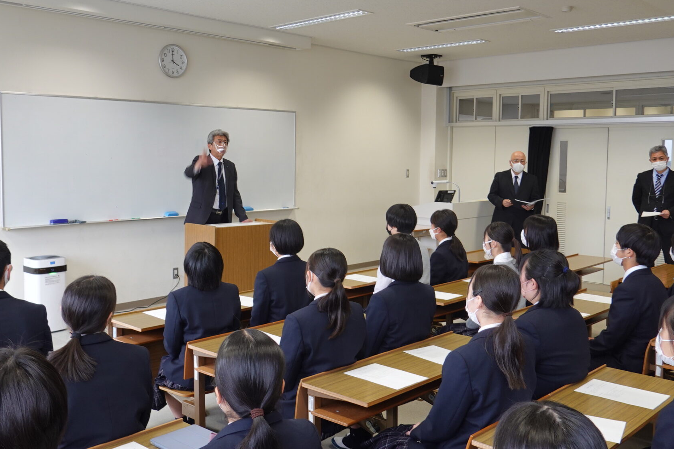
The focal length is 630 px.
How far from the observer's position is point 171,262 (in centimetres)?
684

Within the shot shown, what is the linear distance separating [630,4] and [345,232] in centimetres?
444

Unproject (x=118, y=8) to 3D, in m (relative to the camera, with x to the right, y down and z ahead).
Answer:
(-2.08, -2.06, 5.84)

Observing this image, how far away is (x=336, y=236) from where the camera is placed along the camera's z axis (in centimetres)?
874

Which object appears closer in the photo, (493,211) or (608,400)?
(608,400)

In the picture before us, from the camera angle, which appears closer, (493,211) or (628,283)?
(628,283)

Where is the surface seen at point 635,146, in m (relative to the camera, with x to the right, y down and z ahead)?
(3.82, -1.01, 8.37)

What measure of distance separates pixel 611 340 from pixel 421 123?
6.71 m

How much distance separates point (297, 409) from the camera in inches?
111

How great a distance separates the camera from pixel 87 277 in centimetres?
231

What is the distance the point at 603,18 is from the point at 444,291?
3.87 meters

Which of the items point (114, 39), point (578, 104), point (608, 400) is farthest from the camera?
point (578, 104)

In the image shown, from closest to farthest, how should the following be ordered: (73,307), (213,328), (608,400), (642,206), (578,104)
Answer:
(73,307), (608,400), (213,328), (642,206), (578,104)

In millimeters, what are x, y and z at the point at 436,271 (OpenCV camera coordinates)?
(772, 363, 5053)

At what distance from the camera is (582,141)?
878cm

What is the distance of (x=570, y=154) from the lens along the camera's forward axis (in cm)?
889

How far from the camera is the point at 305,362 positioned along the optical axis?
2.92 meters

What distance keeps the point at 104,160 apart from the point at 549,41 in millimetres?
5586

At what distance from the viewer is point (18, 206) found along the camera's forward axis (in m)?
5.57

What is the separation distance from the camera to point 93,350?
7.19 ft

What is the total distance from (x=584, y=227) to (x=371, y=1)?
4769mm

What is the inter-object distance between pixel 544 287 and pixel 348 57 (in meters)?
6.40
